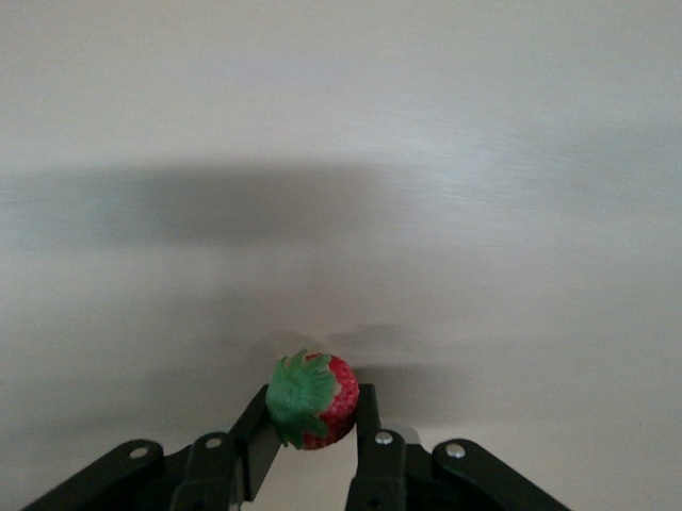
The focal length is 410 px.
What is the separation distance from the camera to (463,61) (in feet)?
0.482

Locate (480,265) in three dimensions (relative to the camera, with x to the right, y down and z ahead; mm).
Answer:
(53, 3, 159)

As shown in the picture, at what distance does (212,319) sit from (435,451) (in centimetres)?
9.5

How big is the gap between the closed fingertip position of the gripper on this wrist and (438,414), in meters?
0.050

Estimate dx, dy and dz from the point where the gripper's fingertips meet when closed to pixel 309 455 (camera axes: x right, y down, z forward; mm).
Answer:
(-3, 23, 8)

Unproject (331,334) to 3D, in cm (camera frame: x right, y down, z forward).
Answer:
(-0.5, 3.1, 16.3)

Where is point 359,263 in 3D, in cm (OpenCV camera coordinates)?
(0.6, 0.2, 15.8)

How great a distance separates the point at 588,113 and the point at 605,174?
2.4 centimetres

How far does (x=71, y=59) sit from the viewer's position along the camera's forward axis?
14.5 centimetres

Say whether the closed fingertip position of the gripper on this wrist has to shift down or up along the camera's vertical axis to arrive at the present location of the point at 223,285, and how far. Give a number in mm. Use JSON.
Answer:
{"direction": "up", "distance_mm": 49}

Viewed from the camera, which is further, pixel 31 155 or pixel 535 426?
pixel 535 426

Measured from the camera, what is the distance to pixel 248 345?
16.3 cm

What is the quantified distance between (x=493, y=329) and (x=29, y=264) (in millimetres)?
182

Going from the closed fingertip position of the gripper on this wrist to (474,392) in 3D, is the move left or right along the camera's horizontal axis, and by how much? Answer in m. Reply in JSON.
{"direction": "right", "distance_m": 0.064}

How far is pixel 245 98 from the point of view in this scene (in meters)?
0.148

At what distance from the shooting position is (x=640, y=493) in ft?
0.578

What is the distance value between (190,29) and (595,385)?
0.208 m

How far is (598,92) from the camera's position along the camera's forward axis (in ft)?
0.490

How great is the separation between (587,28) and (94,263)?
0.201m

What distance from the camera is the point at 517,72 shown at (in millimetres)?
148

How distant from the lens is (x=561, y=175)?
0.154 metres

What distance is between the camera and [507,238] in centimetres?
15.8

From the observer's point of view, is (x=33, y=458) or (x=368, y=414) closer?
(x=368, y=414)

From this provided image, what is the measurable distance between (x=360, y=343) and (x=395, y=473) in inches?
2.64
